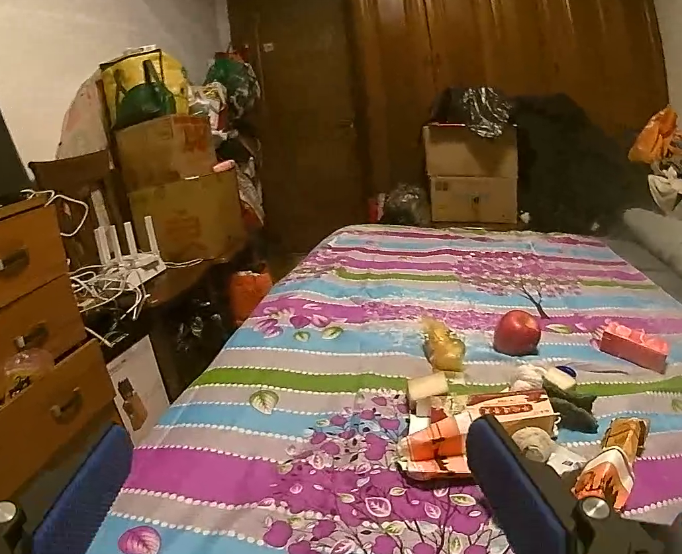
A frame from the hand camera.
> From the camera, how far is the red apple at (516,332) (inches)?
23.1 inches.
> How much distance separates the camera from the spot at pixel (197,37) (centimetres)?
About 223.6 centimetres from the camera.
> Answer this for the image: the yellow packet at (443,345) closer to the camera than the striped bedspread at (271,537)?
no
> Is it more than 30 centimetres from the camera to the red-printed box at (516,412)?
yes
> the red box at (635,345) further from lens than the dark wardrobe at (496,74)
no
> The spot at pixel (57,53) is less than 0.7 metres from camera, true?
no
